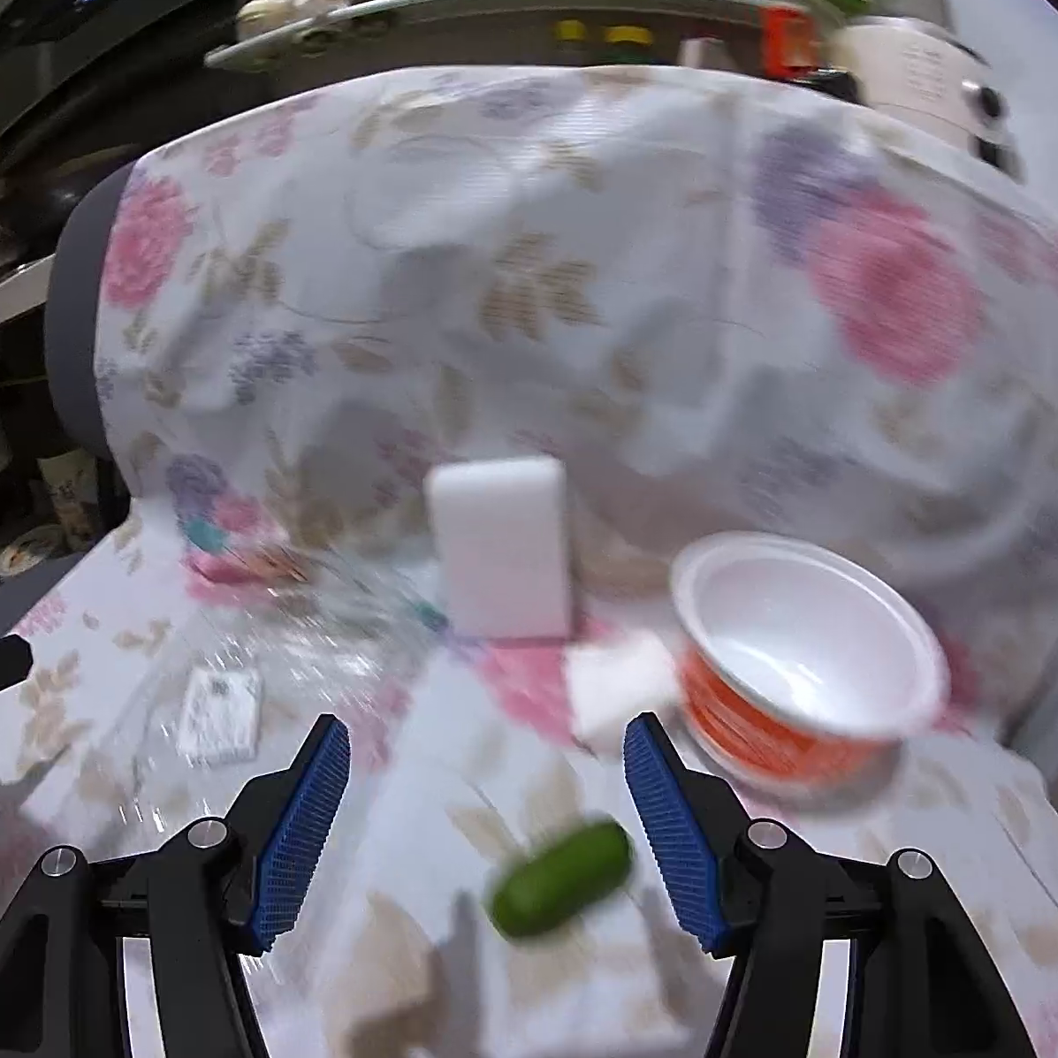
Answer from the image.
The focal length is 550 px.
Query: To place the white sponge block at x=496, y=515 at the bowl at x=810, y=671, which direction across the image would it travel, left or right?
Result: Right.
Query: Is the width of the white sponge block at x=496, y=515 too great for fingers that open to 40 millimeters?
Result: Yes.
